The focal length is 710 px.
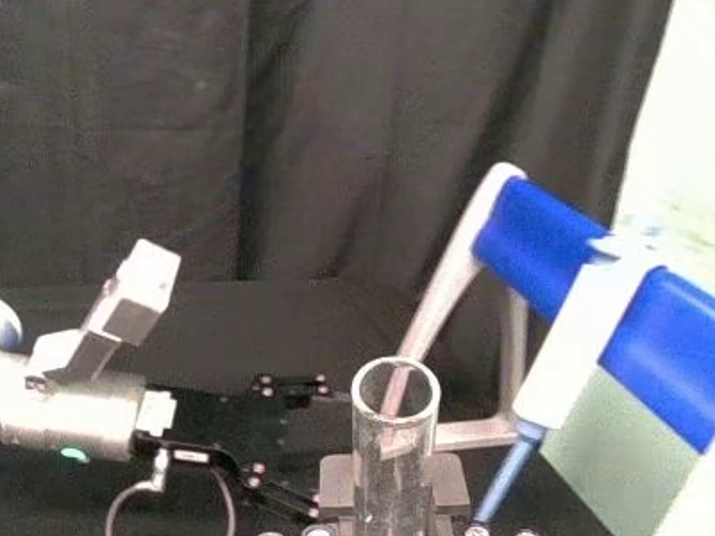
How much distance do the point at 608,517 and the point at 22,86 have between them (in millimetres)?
951

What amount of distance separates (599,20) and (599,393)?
51.2cm

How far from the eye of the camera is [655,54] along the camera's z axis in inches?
33.35

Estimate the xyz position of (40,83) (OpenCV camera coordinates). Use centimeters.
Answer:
(-34.0, -19.9, 73.9)

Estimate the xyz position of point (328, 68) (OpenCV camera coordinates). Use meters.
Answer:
(-0.035, -0.236, 0.831)

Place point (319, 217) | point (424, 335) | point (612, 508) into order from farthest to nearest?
point (612, 508) > point (319, 217) > point (424, 335)

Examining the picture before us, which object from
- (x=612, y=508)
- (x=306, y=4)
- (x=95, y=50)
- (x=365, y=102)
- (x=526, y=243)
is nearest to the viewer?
(x=526, y=243)

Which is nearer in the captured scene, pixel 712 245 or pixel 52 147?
pixel 52 147

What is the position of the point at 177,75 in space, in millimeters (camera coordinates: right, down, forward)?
(-199, -213, 770)

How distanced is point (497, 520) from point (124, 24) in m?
0.612

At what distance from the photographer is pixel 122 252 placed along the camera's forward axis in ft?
2.787

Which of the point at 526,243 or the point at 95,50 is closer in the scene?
the point at 526,243

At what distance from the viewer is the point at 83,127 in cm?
77.1

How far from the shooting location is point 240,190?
85.9cm

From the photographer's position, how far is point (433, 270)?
0.966 m

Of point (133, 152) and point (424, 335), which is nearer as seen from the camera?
point (424, 335)

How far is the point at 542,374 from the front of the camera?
16.96 inches

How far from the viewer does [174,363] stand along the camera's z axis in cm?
73.3

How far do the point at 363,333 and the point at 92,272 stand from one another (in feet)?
1.117

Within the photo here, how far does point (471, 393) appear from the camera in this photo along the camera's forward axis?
0.764 metres

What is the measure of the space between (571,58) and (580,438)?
0.559m

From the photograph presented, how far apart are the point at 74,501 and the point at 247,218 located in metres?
0.440

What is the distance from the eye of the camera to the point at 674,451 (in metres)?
0.904
